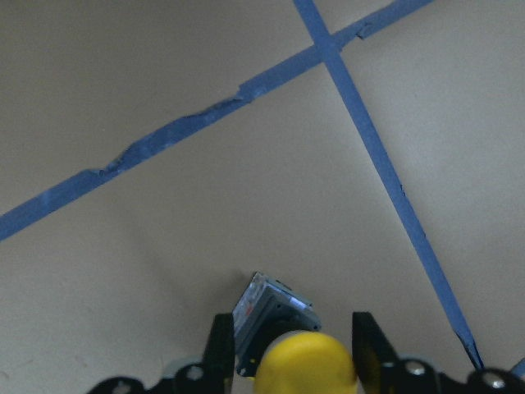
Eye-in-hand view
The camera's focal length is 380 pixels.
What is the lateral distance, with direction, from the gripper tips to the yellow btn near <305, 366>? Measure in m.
right by 0.003
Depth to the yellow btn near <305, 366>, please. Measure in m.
0.134
